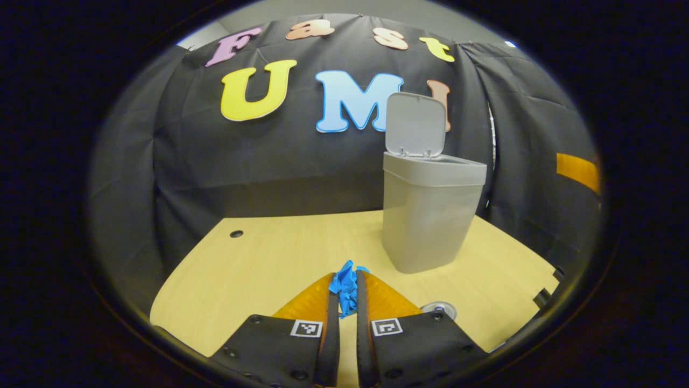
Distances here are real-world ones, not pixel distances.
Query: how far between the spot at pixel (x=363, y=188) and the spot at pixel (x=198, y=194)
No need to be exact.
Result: approx. 859 mm
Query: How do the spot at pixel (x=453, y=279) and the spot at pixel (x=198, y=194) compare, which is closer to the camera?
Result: the spot at pixel (x=453, y=279)
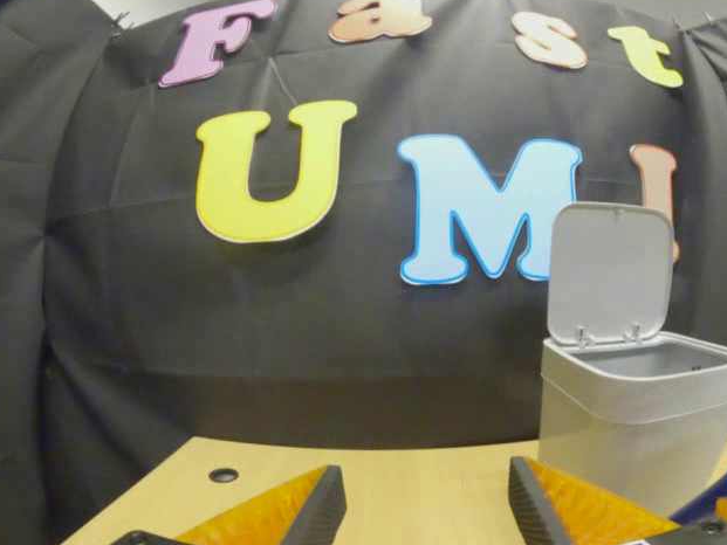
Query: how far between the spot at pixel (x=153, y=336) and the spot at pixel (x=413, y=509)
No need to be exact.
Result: approx. 693 mm
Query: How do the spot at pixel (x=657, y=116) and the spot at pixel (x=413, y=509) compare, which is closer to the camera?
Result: the spot at pixel (x=413, y=509)
